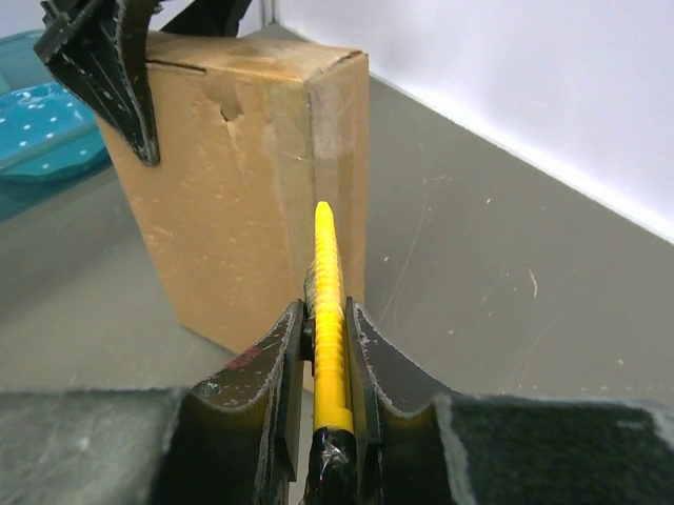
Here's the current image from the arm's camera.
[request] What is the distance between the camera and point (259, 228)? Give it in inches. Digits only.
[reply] 10.5
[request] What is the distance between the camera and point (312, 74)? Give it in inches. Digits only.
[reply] 7.7
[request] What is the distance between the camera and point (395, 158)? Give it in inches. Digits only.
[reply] 24.1
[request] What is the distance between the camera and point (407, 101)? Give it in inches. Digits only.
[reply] 27.7
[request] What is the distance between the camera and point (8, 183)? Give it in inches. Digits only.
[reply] 17.6
